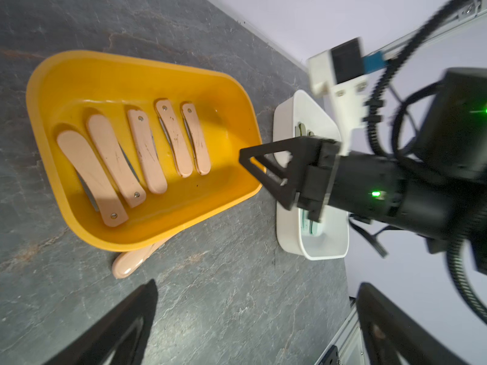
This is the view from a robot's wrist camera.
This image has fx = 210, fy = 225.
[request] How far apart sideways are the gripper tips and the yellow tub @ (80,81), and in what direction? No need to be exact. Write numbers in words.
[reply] Left sixteen centimetres
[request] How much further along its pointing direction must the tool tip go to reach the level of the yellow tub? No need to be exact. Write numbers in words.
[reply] Fifteen centimetres
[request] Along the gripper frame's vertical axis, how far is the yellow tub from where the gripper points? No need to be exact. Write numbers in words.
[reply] Up eight centimetres
